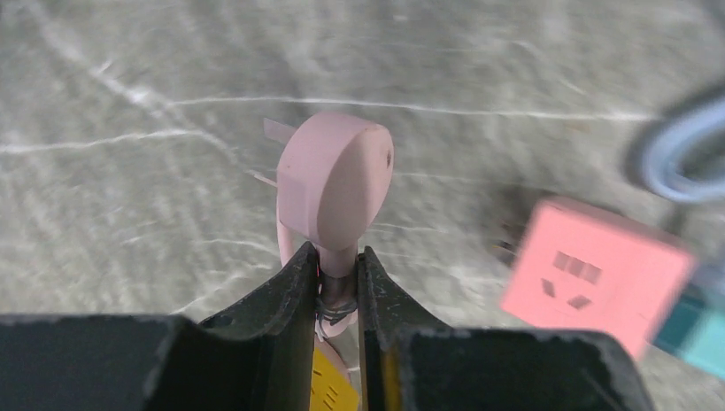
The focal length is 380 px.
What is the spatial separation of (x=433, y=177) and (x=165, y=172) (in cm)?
18.6

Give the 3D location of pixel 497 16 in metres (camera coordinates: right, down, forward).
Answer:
(0.075, -0.104, 0.211)

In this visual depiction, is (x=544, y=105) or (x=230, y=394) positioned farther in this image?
(x=544, y=105)

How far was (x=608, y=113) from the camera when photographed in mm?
212

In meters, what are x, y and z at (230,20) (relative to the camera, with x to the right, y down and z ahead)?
(-0.082, -0.115, 0.237)

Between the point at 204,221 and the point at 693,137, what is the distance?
30.1cm

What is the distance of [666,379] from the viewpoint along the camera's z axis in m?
0.239

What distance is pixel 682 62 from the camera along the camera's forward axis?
0.658 feet

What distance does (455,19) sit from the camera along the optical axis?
215mm

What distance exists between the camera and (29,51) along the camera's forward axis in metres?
0.266

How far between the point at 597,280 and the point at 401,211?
0.373 ft

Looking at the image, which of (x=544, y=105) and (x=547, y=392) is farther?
(x=544, y=105)

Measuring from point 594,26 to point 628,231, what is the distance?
11.4cm

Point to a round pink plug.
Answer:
(335, 179)

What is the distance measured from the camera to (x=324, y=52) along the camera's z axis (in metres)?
0.231

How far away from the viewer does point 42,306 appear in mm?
317

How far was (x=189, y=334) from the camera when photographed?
38 millimetres

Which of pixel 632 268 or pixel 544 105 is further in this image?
pixel 544 105

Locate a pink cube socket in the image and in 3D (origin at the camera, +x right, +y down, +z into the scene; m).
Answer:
[593, 276], at (0.102, 0.031, 0.168)
